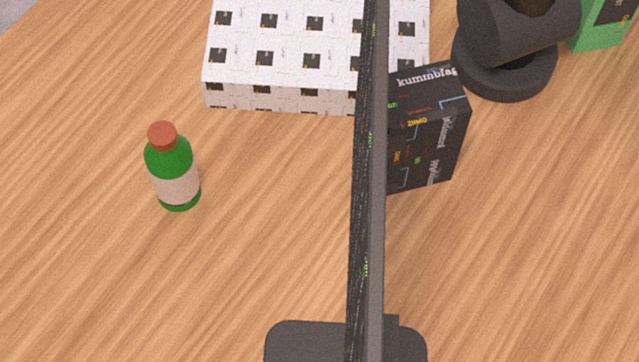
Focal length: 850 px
**Question:** How distant is the bottle at (172, 167) from the box at (424, 125)? No need to be exact.
**Answer:** 0.26 m

**Question:** Depth to the bottle at (172, 167), please. No need to be exact.
**Answer:** 0.88 m

**Question:** distance from the spot at pixel (407, 258) to the spot at pixel (424, 111)? No need to be exact.
**Answer:** 0.18 m

**Question:** For this image, determine the depth of the box at (424, 125). No need to be exact.
**Answer:** 0.85 m

**Question:** How far from the camera would you say the spot at pixel (305, 243) is? No need to be exact.
**Answer:** 0.94 m

